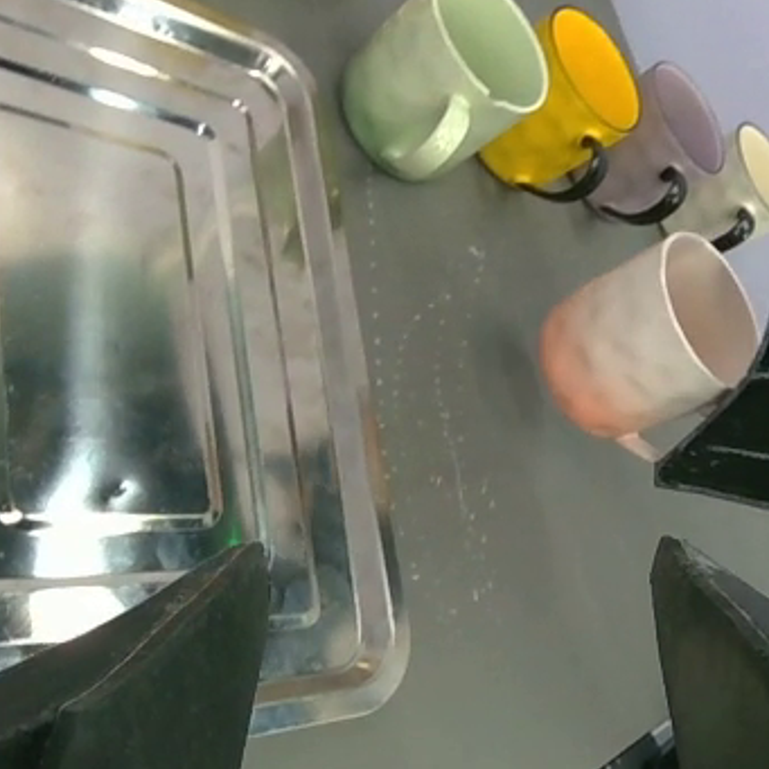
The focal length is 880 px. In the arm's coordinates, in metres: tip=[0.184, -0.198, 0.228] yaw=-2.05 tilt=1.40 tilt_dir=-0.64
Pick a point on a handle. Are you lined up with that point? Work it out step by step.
Handle: pixel (436, 149)
Going straight down, the gripper lands at: (22, 717)
Gap right in the picture ≈ 0.112 m
Gap up in the picture ≈ 0.275 m
Picture right, in the arm's axes = (cos(yaw), sin(yaw)) = (cos(-2.05), sin(-2.05)) = (-0.461, -0.887)
Picture up, in the arm's axes = (-sin(yaw), cos(yaw)) = (0.887, -0.461)
Move = gap right × picture right + gap up × picture up = 0.112 × (-0.461, -0.887) + 0.275 × (0.887, -0.461) = (0.192, -0.226) m
Target = tip + move = (0.184, -0.198) + (0.192, -0.226) = (0.376, -0.424) m
Distance to move = √(0.192² + (-0.226)²) = 0.297 m
Lined up (within 0.02 m)? 0.297 ≥ 0.02, so no
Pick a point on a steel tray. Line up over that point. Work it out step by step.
Steel tray: pixel (41, 359)
Going straight down, the gripper lands at: (22, 717)
Gap right in the picture ≈ -0.022 m (as if seen from straight overhead; perspective puts the point's pixel right of the landing spot)
Gap up in the picture ≈ 0.129 m
Picture right, in the arm's axes = (cos(yaw), sin(yaw)) = (cos(-2.05), sin(-2.05)) = (-0.461, -0.887)
Picture up, in the arm's axes = (-sin(yaw), cos(yaw)) = (0.887, -0.461)
Move = gap right × picture right + gap up × picture up = -0.022 × (-0.461, -0.887) + 0.129 × (0.887, -0.461) = (0.125, -0.040) m
Target = tip + move = (0.184, -0.198) + (0.125, -0.040) = (0.309, -0.238) m
Distance to move = √(0.125² + (-0.040)²) = 0.131 m
Lined up before moving (within 0.02 m)? 0.131 ≥ 0.02, so no
